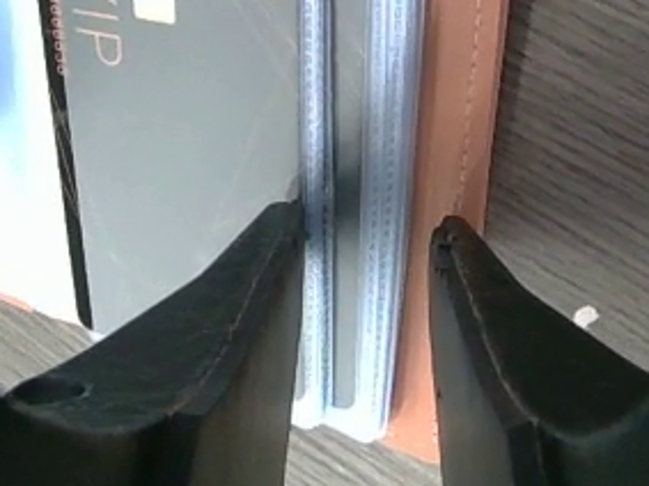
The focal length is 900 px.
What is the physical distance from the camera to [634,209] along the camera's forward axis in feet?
0.448

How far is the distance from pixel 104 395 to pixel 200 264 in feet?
0.321

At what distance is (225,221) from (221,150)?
0.046ft

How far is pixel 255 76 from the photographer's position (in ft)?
0.484

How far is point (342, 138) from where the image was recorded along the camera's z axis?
0.480 feet

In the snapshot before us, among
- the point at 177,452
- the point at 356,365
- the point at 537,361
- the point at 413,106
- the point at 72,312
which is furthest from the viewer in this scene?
the point at 72,312

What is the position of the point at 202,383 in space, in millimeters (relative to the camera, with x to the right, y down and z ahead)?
(-10, 12, 79)

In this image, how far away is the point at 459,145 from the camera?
142mm

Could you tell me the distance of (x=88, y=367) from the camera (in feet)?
0.275

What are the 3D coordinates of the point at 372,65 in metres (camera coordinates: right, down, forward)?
(0.008, -0.028, 0.138)

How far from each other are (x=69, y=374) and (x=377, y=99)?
0.243 feet

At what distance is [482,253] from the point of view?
0.119 metres

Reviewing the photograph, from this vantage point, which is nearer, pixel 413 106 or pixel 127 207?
pixel 413 106

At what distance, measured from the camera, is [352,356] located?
166 millimetres

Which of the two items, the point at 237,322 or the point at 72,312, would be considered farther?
the point at 72,312

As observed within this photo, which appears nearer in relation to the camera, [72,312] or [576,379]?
[576,379]

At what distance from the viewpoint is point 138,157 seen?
0.551 ft

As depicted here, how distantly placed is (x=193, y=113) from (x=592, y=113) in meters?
0.068

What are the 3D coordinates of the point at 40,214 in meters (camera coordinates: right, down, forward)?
(-0.059, -0.006, 0.191)

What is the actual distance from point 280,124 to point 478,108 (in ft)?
0.109

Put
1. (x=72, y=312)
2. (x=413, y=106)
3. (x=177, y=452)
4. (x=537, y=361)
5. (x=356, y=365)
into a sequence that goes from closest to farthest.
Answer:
(x=177, y=452), (x=537, y=361), (x=413, y=106), (x=356, y=365), (x=72, y=312)

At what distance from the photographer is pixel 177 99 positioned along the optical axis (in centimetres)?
15.7
